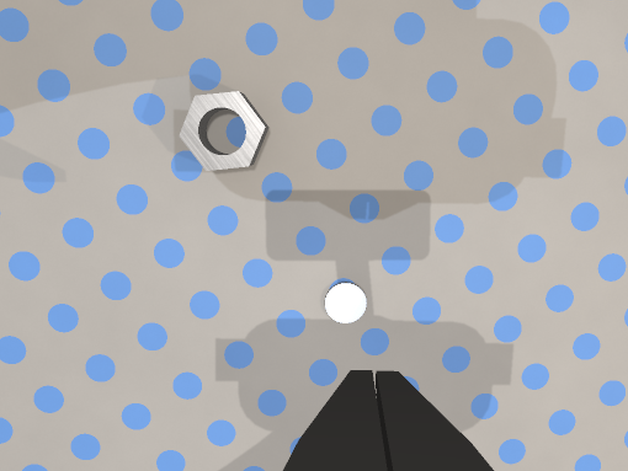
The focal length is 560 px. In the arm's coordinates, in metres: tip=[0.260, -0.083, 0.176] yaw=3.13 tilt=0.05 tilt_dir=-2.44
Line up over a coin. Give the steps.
Coin: at (345, 303)
Where the gripper would land: (354, 280)
Offset right in the image ≈ -0.005 m
Offset up in the image ≈ -0.011 m
Image right, in the arm's axes = (cos(yaw), sin(yaw)) = (cos(3.13), sin(3.13)) = (-1.000, 0.012)
Image up, in the arm's axes = (-sin(yaw), cos(yaw)) = (-0.012, -1.000)
Move = offset right × image right + offset up × image up = -0.005 × (-1.000, 0.012) + (-0.011) × (-0.012, -1.000) = (0.005, 0.011) m
Goal = tip + move = (0.260, -0.083) + (0.005, 0.011) = (0.265, -0.072) m
Distance to move = √(0.005² + 0.011²) = 0.012 m
Lined up already (within 0.02 m)? 0.012 < 0.02, so yes
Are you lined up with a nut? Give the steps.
Nut: at (201, 121)
Where the gripper would land: (354, 280)
Offset right in the image ≈ -0.069 m
Offset up in the image ≈ 0.073 m
Image right, in the arm's axes = (cos(yaw), sin(yaw)) = (cos(3.13), sin(3.13)) = (-1.000, 0.012)
Image up, in the arm's axes = (-sin(yaw), cos(yaw)) = (-0.012, -1.000)
Move = offset right × image right + offset up × image up = -0.069 × (-1.000, 0.012) + 0.073 × (-0.012, -1.000) = (0.068, -0.074) m
Goal = tip + move = (0.260, -0.083) + (0.068, -0.074) = (0.328, -0.157) m
Distance to move = √(0.068² + (-0.074)²) = 0.100 m
Lined up (within 0.02 m)? 0.100 ≥ 0.02, so no
